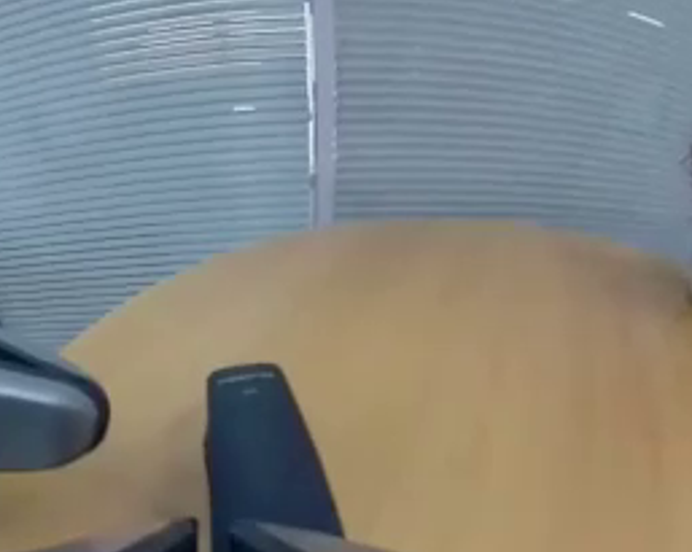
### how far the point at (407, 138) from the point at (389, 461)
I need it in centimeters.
65.4 cm.

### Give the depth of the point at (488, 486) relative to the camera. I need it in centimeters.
23.8 cm.

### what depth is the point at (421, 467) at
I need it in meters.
0.247 m.

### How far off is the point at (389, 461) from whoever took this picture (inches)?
9.8 in.

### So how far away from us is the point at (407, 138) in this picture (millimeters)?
780 mm.

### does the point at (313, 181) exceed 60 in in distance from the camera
No.

